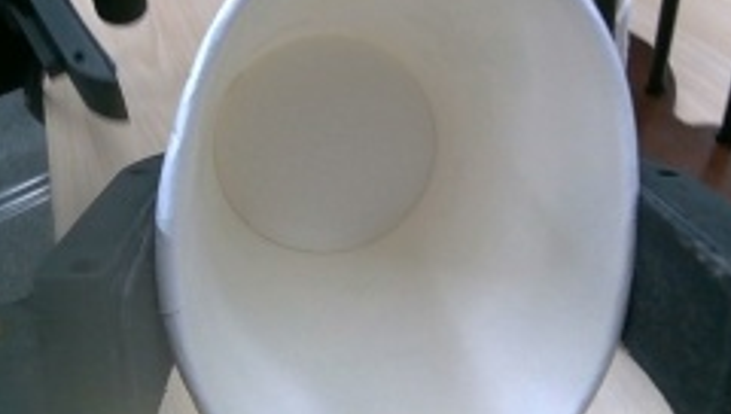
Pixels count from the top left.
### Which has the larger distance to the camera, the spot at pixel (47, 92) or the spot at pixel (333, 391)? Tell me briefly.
The spot at pixel (47, 92) is deeper.

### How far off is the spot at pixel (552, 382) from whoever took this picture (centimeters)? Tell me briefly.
Depth: 9.3 centimeters.

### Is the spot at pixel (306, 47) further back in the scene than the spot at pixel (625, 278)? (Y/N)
Y.

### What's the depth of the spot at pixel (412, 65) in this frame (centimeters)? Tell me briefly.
Estimated at 13.4 centimeters.

